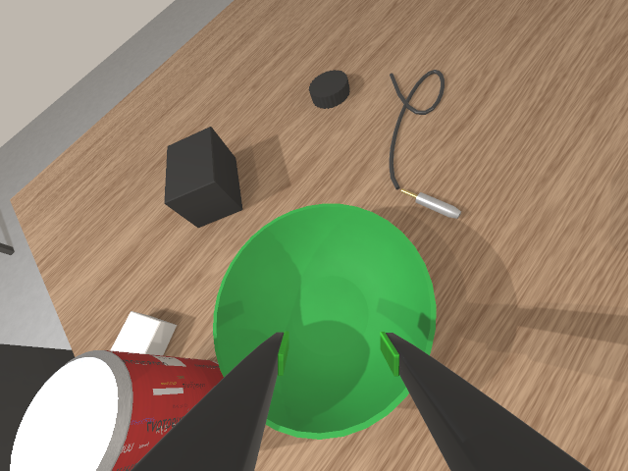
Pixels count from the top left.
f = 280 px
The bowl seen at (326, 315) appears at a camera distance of 9.3 inches.
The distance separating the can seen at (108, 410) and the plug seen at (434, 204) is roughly 10.3 inches.
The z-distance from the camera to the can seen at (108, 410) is 5.5 inches.
